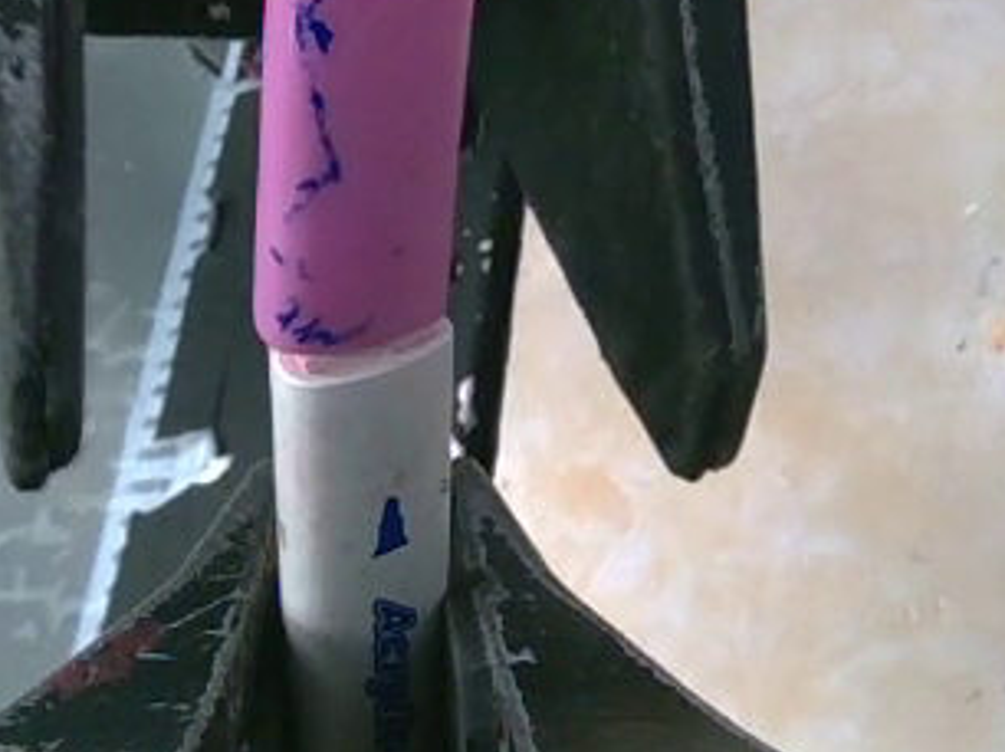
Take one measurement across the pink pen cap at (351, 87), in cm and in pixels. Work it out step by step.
True size ≈ 1.2 cm
Opposite edges: (261, 82), (461, 95)
Size in pixels = √((461 − 261)² + (95 − 82)²) = 200 px
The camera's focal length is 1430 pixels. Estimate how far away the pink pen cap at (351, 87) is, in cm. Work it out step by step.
Depth = focal length × true size / size in pixels = 1430 × 1.2 / 200 = 8.6 cm
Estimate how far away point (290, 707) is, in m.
0.10
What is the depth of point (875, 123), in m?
0.35
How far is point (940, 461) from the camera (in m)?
0.30
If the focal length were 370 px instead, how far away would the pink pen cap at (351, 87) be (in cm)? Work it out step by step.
Depth = focal length × true size / size in pixels = 370 × 1.2 / 200 = 2.2 cm
